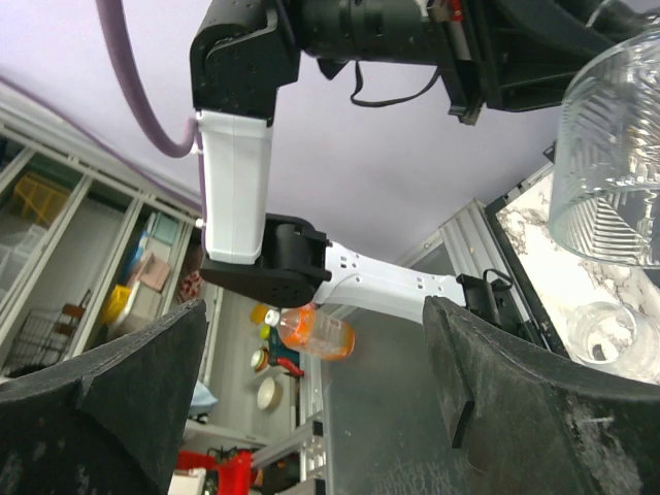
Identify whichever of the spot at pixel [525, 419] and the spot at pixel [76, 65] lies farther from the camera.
the spot at pixel [76, 65]
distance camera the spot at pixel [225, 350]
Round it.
258 centimetres
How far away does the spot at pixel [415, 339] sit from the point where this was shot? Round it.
77 centimetres
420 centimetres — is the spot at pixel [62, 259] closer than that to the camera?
yep
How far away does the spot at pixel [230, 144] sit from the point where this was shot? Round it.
31 centimetres
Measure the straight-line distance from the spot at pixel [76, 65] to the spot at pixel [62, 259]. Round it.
199 centimetres
